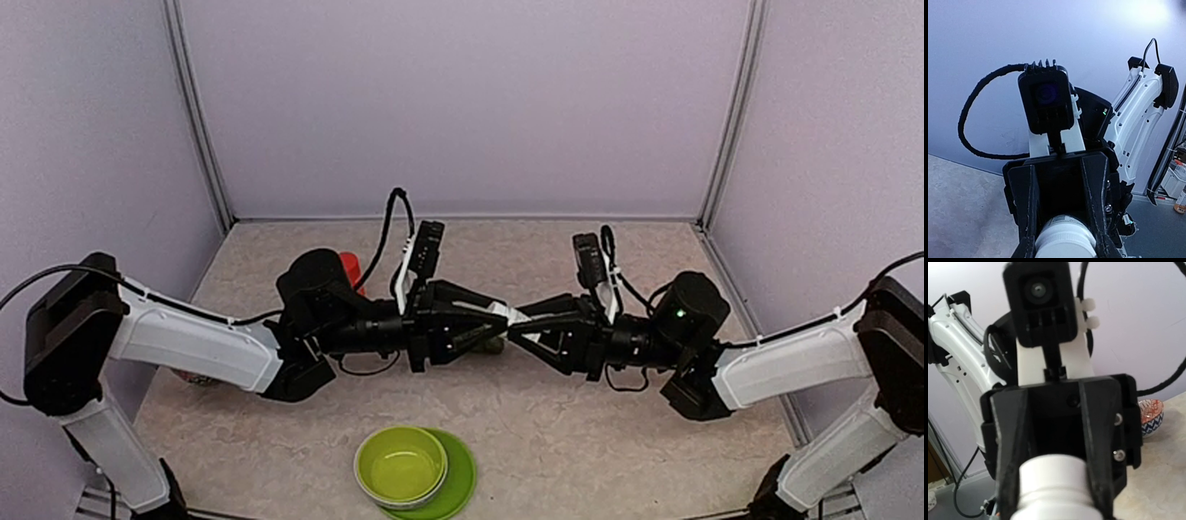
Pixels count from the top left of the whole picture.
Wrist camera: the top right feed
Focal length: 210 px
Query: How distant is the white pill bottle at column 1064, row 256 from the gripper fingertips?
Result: 2.4 centimeters
